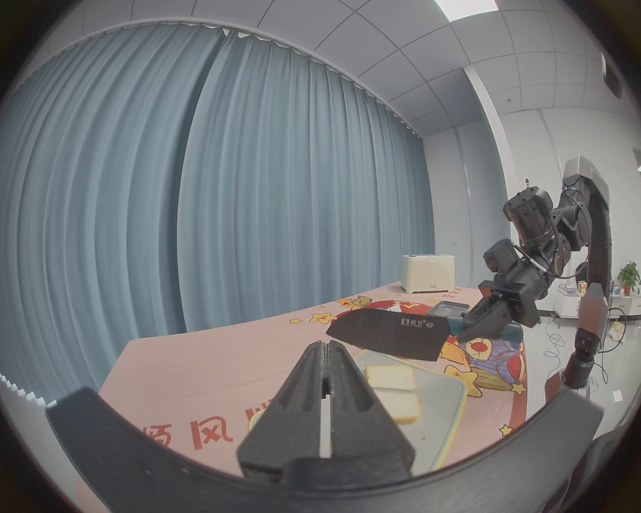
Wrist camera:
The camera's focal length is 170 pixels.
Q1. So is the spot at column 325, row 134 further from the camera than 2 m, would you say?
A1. No

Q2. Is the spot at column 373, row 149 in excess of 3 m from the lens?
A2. No

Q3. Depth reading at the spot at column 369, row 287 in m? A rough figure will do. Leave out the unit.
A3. 1.5

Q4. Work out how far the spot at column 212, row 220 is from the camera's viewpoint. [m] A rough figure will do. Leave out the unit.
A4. 0.8

